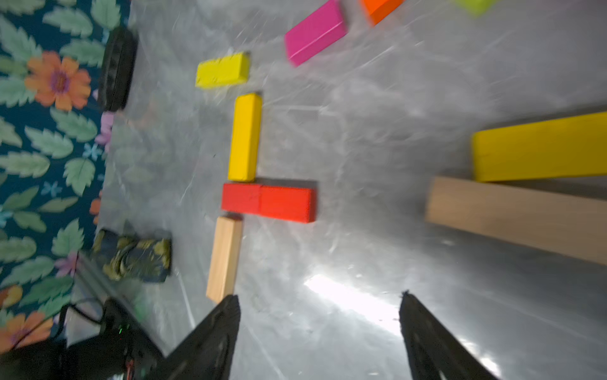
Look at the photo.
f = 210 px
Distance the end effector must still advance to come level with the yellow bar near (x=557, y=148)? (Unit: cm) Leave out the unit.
5.2
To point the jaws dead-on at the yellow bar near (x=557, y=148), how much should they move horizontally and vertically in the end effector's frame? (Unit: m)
right by 0.135, then up by 0.053
